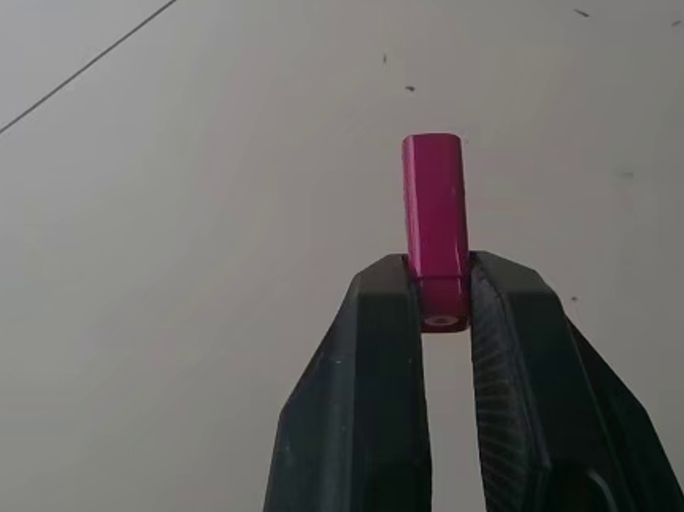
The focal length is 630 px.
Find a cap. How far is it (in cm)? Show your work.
Position in the image: (435, 224)
Edges: (430, 133), (443, 332)
Span in pixels = √((443 - 430)² + (332 - 133)²) = 199 px
Actual span ≈ 3.2 cm
Distance from the camera = focal length × actual span / span in pixels = 630 × 3.2 / 199 = 10.1 cm
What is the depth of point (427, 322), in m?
0.099
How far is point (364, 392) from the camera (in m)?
0.064
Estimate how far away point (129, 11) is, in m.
0.235
